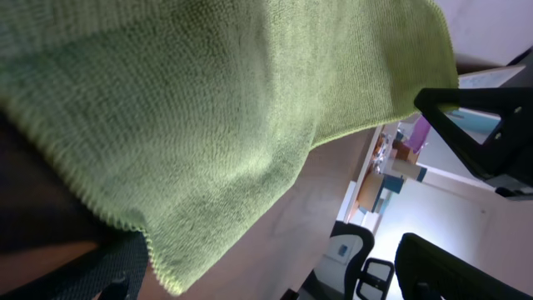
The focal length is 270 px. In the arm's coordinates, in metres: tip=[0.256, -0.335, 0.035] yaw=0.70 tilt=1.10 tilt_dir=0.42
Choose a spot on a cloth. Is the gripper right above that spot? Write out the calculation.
Cloth: pixel (175, 98)
Where the gripper would land: (170, 197)
Gap right in the image ≈ 0.015 m
Gap up in the image ≈ 0.040 m
Image right, in the arm's axes = (cos(yaw), sin(yaw)) = (cos(0.70), sin(0.70)) = (0.765, 0.644)
Image up, in the arm's axes = (-sin(yaw), cos(yaw)) = (-0.644, 0.765)
Move = gap right · image right + gap up · image up = 0.015 · (0.765, 0.644) + 0.040 · (-0.644, 0.765) = (-0.014, 0.040) m
New position = tip + move = (0.256, -0.335) + (-0.014, 0.040) = (0.242, -0.295) m
Distance to move = √((-0.014)² + 0.040²) = 0.042 m
Lined up (within 0.02 m)? 0.042 ≥ 0.02, so no
